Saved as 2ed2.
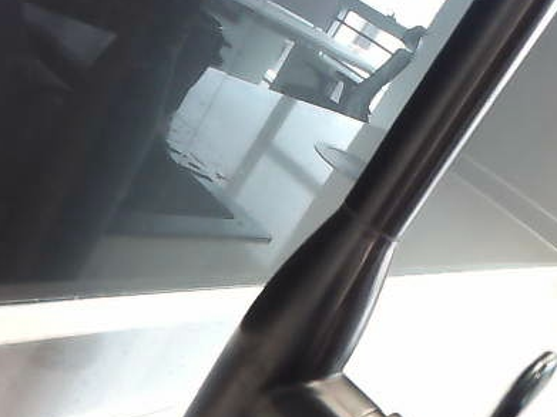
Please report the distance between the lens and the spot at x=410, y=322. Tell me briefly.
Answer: The camera is 54.3 cm from the spot at x=410, y=322.
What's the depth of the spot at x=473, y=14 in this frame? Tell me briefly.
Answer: Looks like 19.4 cm.
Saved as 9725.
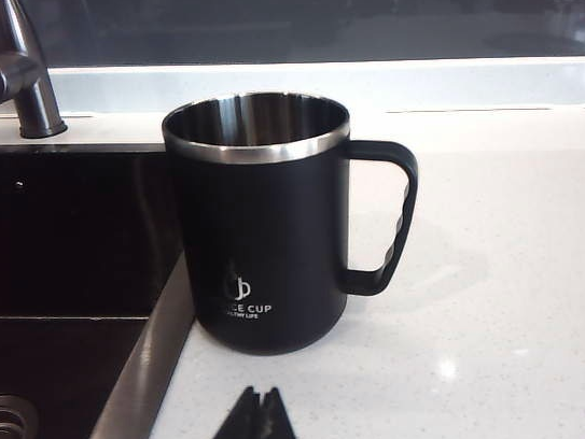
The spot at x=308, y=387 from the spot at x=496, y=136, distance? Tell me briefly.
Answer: ~37.8 cm
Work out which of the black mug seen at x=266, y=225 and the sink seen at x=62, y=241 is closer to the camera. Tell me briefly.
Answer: The black mug is closer to the camera.
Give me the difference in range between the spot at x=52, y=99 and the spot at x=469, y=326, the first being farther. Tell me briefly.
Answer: Around 29.0 cm deeper.
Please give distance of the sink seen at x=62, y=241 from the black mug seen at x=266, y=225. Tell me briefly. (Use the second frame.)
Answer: approx 26.1 cm
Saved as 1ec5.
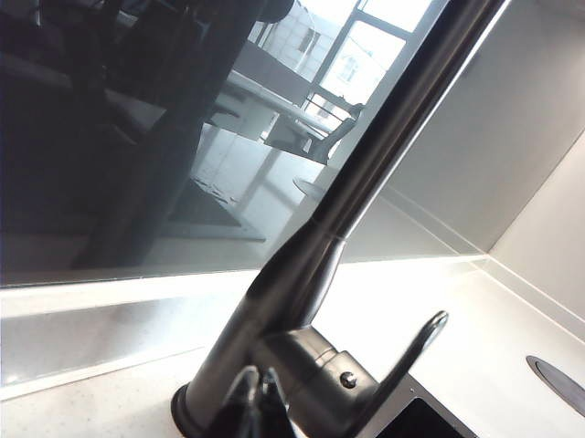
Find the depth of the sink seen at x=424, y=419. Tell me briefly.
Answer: 40.1 cm from the camera.
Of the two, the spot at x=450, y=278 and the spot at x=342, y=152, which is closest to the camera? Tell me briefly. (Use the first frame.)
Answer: The spot at x=342, y=152, it seems.
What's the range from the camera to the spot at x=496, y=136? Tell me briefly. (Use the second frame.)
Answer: The camera is 49.8 cm from the spot at x=496, y=136.
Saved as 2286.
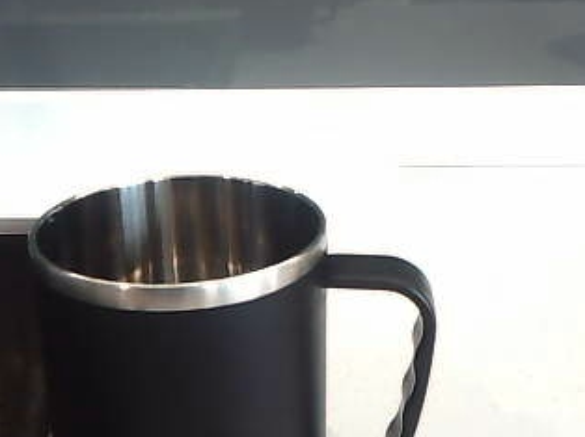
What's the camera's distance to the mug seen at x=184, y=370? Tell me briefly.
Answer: I'd say 21.3 cm.
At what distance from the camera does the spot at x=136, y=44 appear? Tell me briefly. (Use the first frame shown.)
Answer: Roughly 22.3 cm from the viewpoint.
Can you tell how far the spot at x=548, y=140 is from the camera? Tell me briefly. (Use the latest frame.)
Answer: I'd say 61.3 cm.
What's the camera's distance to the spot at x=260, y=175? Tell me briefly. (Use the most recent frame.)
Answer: I'd say 60.3 cm.
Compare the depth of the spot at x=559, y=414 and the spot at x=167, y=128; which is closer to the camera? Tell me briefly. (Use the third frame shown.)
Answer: The spot at x=167, y=128 sits closer.
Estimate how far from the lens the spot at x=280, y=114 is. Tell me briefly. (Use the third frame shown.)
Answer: I'd estimate 27.2 cm.
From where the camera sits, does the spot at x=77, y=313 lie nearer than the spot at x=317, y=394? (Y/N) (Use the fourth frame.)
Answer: Y
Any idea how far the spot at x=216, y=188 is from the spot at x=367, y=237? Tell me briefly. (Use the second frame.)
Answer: Close to 16.9 cm.
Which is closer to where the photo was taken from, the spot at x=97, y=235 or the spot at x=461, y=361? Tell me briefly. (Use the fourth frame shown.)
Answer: The closer one is the spot at x=97, y=235.
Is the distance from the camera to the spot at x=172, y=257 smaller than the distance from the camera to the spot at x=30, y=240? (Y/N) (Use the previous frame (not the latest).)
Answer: N
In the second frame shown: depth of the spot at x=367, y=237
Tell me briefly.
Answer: Somewhere near 33.6 cm.
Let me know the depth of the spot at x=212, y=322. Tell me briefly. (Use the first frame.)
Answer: That's 30.0 cm.
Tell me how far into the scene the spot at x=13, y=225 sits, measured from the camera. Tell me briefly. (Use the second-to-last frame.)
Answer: It's about 19.2 cm away.
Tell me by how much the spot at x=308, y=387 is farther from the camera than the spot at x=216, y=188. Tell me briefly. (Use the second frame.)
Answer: Approximately 3.3 cm.
